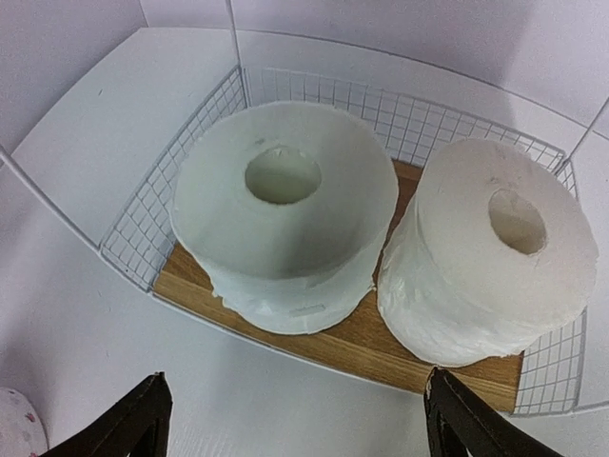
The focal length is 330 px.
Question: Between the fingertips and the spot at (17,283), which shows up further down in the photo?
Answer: the fingertips

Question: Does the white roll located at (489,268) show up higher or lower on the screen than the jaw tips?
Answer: higher

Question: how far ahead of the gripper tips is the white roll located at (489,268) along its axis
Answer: about 1.7 inches

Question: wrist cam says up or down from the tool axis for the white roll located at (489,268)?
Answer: up

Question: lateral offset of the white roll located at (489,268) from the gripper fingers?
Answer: right by 3.4 inches

